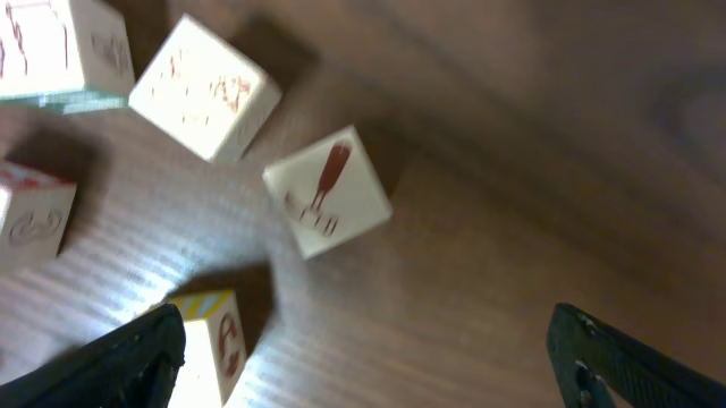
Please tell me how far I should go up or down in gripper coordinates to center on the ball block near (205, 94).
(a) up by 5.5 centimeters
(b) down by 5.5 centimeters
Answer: a
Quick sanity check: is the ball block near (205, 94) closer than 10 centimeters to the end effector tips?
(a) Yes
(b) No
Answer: a
